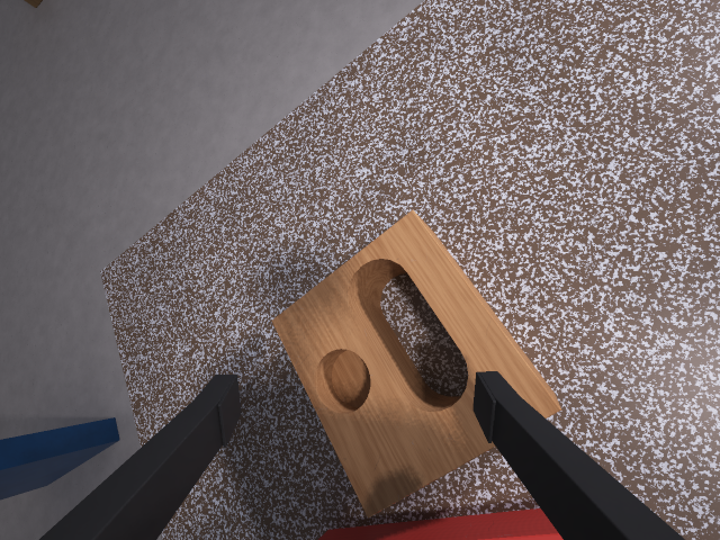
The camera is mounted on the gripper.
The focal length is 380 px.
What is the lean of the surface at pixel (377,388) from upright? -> 90 degrees.
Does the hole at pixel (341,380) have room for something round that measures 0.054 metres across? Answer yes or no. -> No.
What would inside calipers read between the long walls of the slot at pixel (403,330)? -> 0.039 metres.
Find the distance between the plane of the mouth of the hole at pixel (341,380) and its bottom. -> 0.020 metres.
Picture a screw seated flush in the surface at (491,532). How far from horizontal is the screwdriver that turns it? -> 0 degrees.
